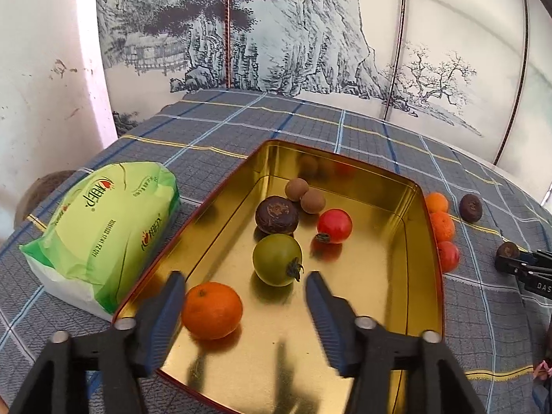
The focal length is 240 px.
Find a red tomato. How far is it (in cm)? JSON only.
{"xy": [333, 224], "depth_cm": 19.2}
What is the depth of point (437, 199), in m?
0.215
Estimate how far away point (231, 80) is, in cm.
64.7
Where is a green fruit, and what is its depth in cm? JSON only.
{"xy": [277, 256], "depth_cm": 15.5}
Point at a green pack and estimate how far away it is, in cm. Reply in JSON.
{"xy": [106, 227], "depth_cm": 14.1}
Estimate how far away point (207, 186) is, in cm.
26.7
